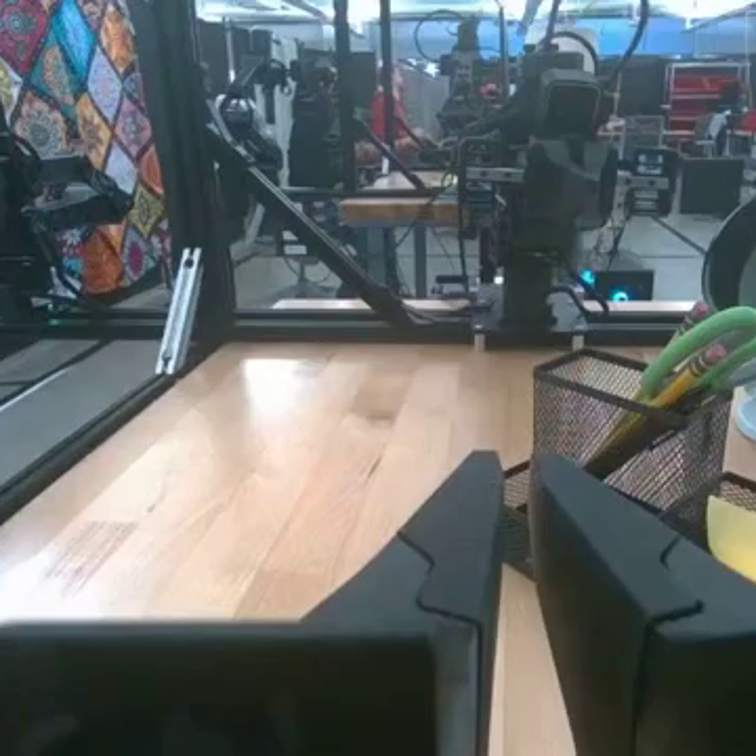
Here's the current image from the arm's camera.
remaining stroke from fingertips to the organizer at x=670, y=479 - 23.5 centimetres
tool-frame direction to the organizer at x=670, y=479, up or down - down
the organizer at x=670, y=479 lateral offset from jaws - 10.7 centimetres to the right
